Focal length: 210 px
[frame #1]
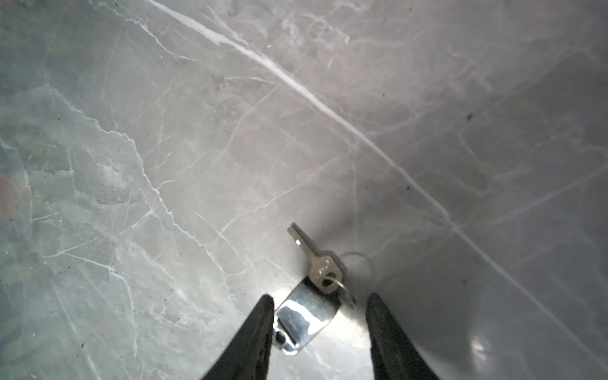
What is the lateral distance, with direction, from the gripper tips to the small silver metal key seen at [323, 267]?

My estimate is 0.004 m to the right.

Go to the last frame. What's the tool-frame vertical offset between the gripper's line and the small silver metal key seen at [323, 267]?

Nudge it 0.007 m up.

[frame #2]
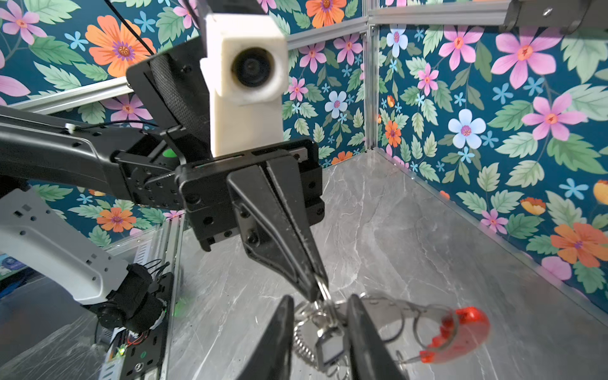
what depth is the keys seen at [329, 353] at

That's 0.066 m.

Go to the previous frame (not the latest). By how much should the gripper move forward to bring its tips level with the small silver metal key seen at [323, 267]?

0.014 m along the approach axis.

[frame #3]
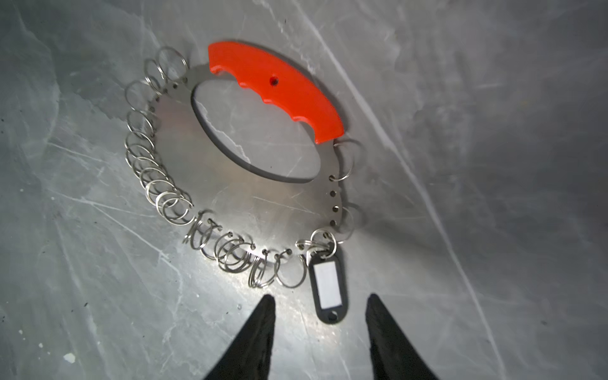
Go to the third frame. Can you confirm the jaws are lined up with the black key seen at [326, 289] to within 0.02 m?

No.

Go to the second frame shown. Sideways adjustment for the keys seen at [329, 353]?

About 0.004 m to the right.

